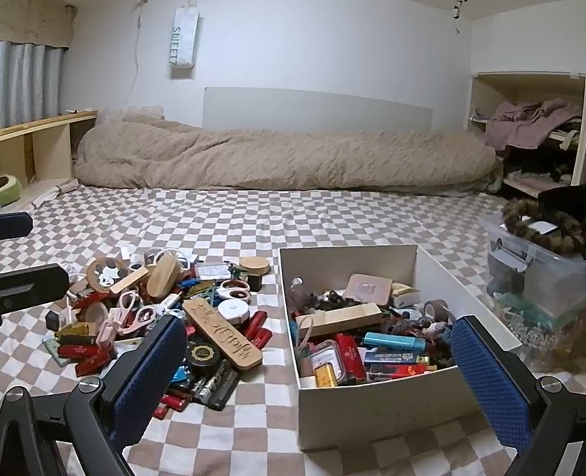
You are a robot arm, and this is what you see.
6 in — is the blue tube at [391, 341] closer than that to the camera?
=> no
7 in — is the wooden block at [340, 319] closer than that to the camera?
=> no
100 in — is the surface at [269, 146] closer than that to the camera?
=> yes
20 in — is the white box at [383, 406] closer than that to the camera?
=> yes
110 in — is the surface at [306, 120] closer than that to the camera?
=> yes
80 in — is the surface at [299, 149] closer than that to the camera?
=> yes
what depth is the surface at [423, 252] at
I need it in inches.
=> 20.7 in
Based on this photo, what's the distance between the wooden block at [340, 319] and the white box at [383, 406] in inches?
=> 6.8 in
